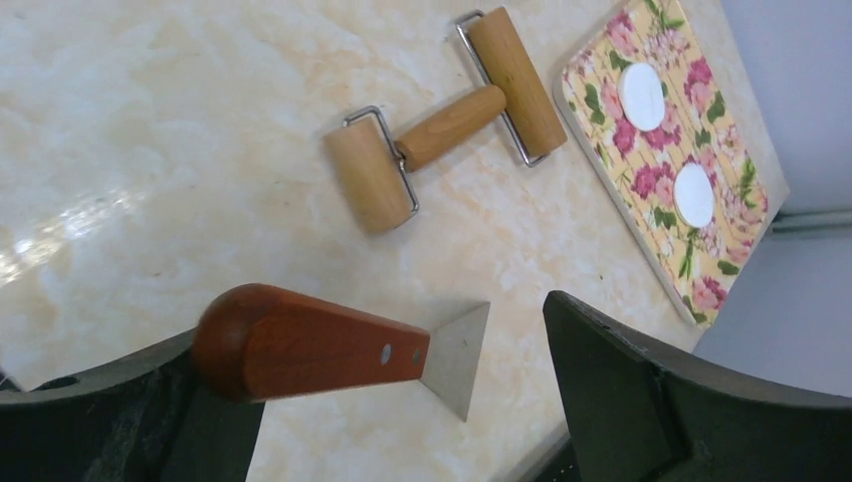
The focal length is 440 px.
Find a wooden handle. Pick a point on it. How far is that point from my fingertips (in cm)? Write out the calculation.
Where the fingertips would meet: at (414, 304), depth: about 14.9 cm
Wooden handle: at (462, 117), depth: about 27.6 cm
Ahead = object depth - fingertip depth = 27.6 - 14.9 = 12.7 cm
Right of the fingertips: about 2.7 cm
Down from the fingertips: about -10.0 cm
Straight-line distance = sqrt(ahead^2 + right^2 + down^2) = sqrt(12.7^2 + 2.7^2 + (-10.0)^2) = 16.4 cm
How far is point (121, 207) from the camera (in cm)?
20.6
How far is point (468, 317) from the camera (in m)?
0.302
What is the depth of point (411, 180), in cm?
28.6
